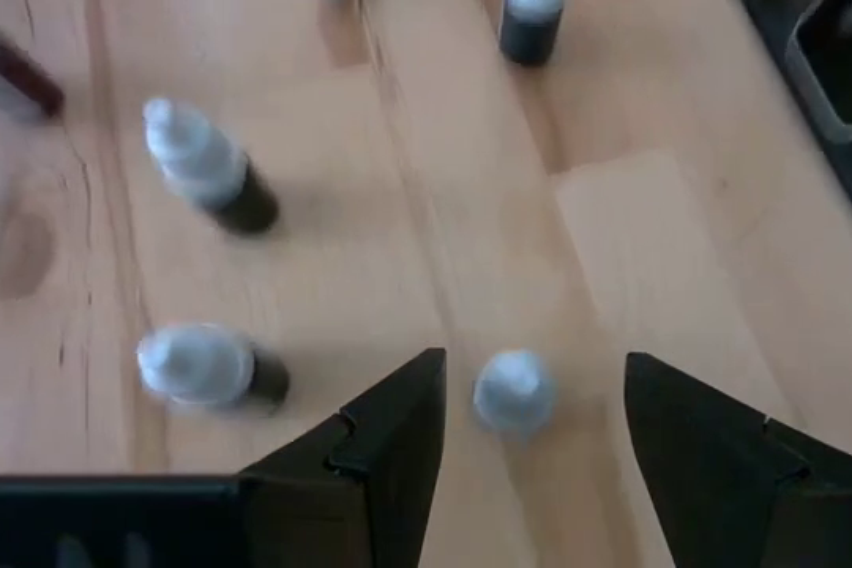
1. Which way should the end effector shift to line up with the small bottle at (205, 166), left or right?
left
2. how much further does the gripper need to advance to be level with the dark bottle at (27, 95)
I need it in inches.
approximately 2.5in
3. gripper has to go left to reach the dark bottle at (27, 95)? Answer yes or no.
yes
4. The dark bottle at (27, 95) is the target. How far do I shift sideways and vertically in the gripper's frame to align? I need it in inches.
left 5.9in, up 2.3in
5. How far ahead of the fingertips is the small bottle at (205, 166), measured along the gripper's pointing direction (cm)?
approximately 2.5cm
